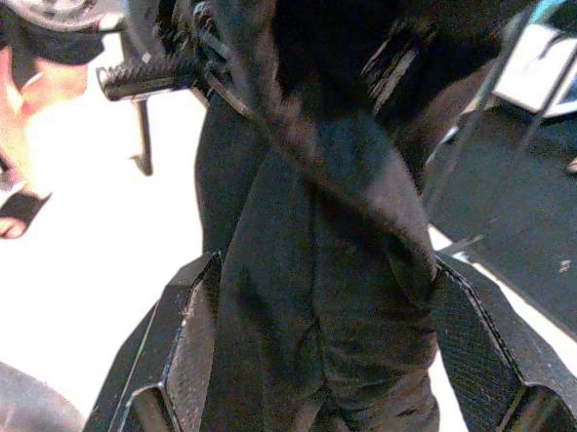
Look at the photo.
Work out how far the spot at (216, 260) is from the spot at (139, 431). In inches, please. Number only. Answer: 2
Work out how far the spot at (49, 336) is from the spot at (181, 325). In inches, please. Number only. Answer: 39
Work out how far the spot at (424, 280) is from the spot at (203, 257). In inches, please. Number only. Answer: 2
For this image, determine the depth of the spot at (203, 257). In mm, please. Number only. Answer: 102
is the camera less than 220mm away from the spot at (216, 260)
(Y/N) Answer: Y
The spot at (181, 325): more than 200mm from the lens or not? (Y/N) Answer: N
